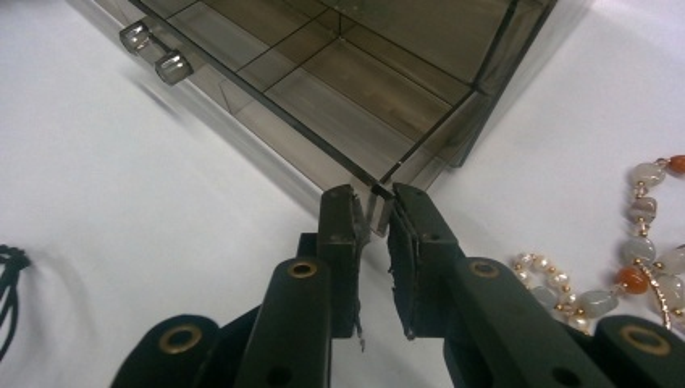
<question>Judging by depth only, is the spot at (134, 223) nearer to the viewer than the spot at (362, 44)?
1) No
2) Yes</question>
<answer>2</answer>
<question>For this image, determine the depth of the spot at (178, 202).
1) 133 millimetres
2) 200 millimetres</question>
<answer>1</answer>
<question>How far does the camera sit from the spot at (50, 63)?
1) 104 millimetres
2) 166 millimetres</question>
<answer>2</answer>
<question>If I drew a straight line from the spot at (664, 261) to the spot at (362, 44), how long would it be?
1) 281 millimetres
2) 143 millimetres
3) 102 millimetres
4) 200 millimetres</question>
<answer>2</answer>
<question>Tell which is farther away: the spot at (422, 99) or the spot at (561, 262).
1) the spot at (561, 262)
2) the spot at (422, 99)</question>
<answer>2</answer>
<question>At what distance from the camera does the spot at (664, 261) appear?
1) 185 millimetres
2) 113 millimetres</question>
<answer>2</answer>
